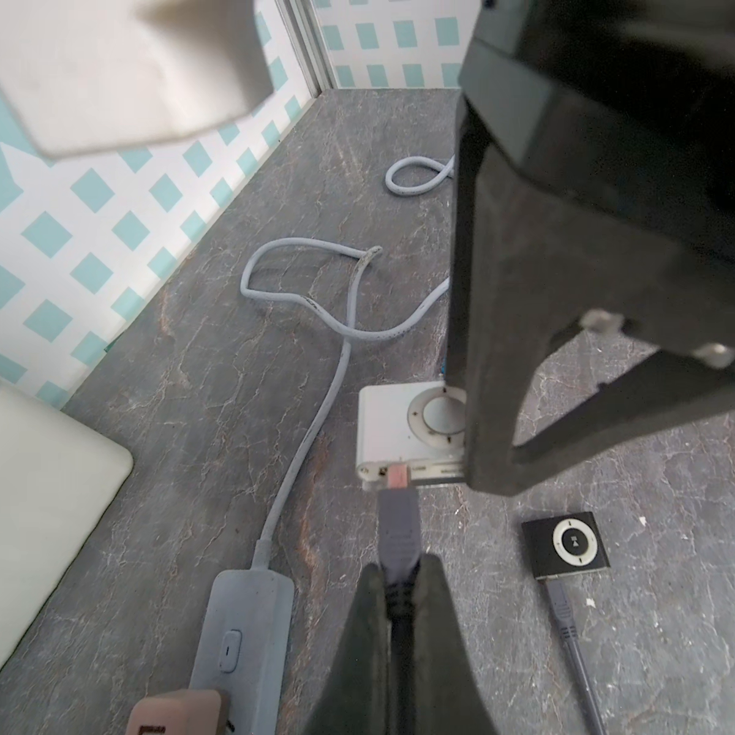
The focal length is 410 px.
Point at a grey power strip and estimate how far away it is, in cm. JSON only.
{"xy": [238, 667], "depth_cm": 22.3}
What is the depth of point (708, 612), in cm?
21.0
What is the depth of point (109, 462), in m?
0.31
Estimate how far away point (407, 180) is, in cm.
44.8
